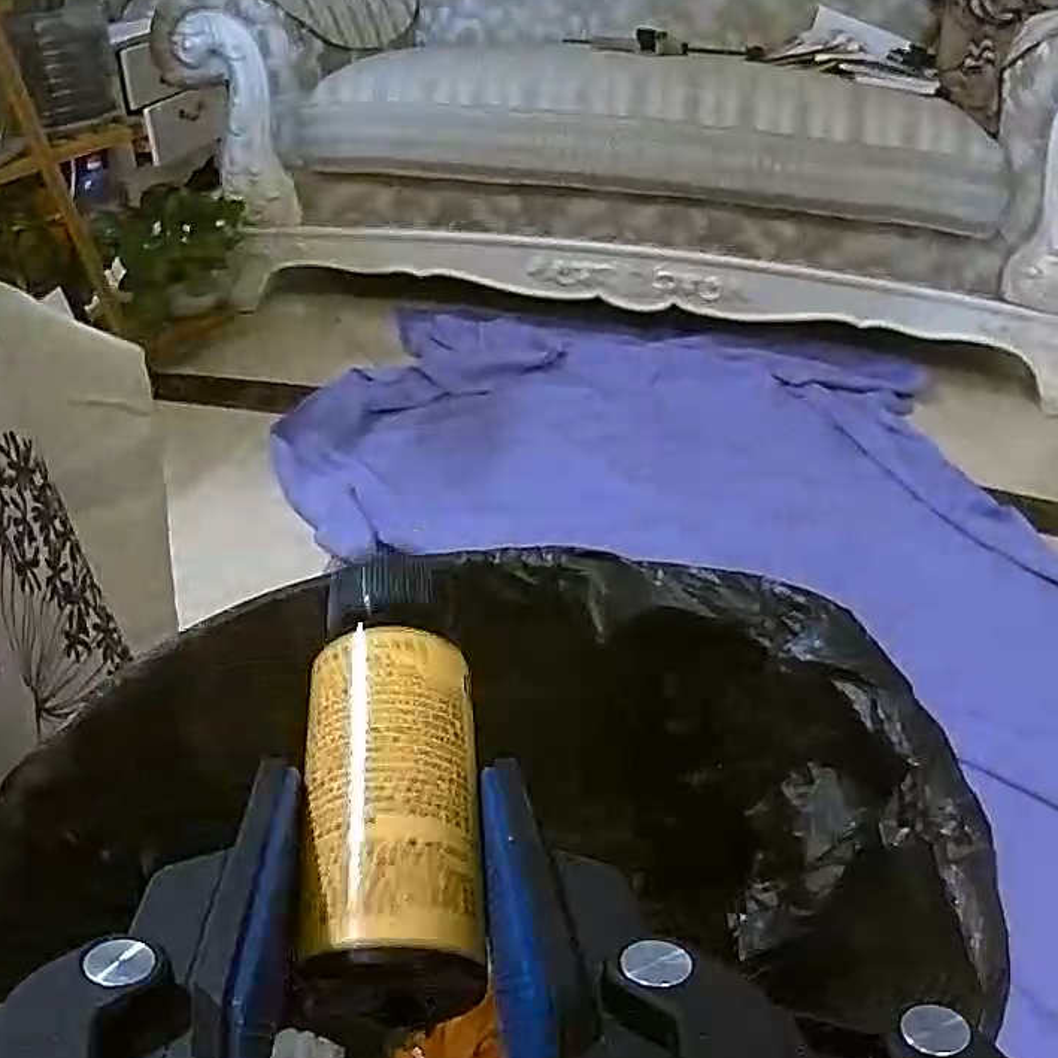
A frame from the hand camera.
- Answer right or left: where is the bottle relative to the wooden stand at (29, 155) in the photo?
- right
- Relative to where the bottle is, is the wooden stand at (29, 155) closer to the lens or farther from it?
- farther
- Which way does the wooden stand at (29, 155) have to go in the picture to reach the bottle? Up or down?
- down
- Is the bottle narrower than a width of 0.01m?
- no
